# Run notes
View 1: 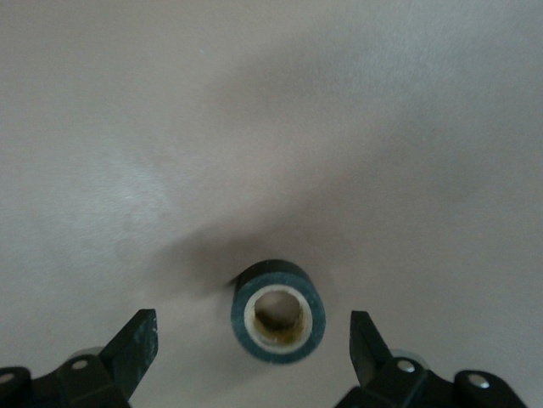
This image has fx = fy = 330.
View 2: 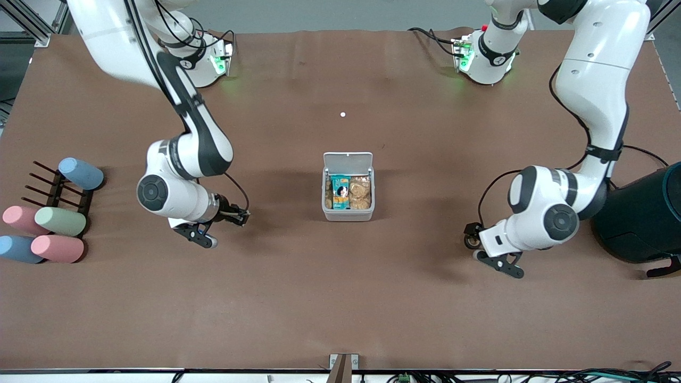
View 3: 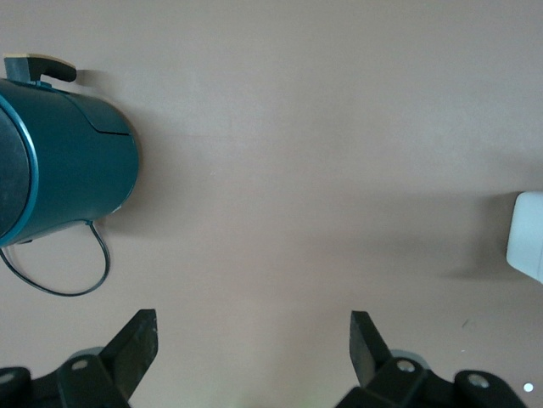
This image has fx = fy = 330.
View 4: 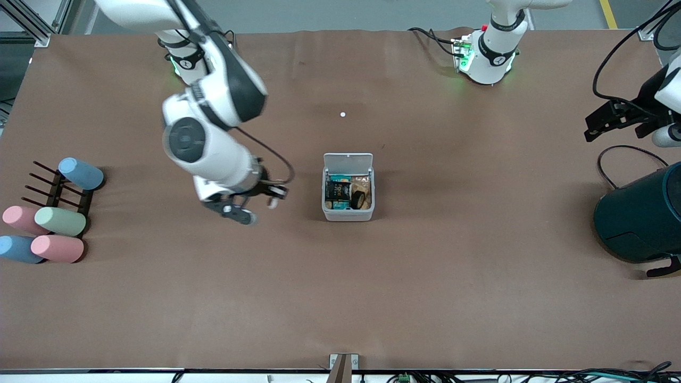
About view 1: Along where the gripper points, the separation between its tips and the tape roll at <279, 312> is 30 mm.
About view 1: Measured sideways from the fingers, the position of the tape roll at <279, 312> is 13 mm right.
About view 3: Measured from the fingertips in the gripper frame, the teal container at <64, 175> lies 262 mm left, 81 mm up and 265 mm forward.
